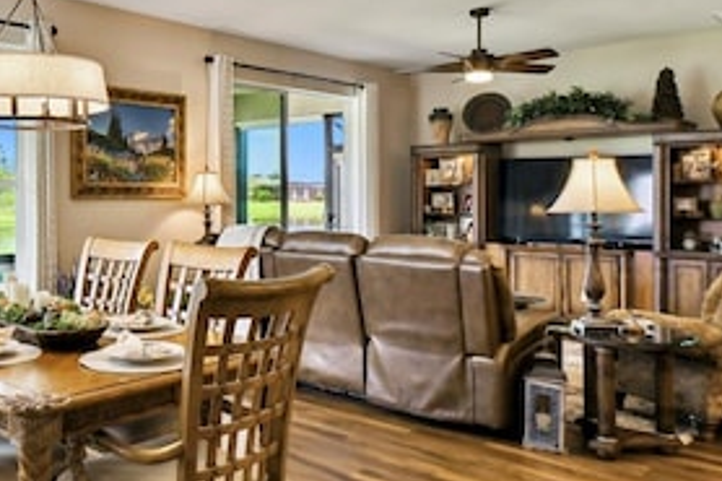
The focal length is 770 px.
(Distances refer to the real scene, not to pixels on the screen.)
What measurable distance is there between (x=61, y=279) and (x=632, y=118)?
539 centimetres

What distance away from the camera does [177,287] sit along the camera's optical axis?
3.12 metres

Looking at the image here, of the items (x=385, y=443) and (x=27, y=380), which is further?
(x=385, y=443)

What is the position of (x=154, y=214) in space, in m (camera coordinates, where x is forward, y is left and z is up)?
(5.82, 1.63, 0.20)

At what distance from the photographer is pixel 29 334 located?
2387mm

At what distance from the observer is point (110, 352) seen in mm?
2238

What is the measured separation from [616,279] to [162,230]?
4015mm

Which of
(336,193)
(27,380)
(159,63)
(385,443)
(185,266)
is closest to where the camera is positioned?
(27,380)

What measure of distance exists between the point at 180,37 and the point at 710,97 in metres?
4.69

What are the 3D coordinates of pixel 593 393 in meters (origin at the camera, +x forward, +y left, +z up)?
(4.23, -1.07, -0.74)

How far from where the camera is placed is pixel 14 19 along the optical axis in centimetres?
467

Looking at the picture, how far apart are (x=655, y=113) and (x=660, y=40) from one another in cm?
81

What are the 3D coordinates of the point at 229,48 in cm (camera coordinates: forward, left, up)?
(651, 115, 167)

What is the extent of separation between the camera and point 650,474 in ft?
12.6

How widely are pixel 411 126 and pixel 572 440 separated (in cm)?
544

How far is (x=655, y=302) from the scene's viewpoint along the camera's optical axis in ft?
23.9

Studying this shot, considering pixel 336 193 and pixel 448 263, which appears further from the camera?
pixel 336 193

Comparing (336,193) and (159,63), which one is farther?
(336,193)

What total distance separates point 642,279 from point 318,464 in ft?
14.8

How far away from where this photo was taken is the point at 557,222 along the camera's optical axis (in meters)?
8.18

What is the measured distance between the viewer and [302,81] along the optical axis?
7.42m

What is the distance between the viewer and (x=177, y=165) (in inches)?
235

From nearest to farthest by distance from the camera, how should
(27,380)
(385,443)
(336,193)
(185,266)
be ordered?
1. (27,380)
2. (185,266)
3. (385,443)
4. (336,193)
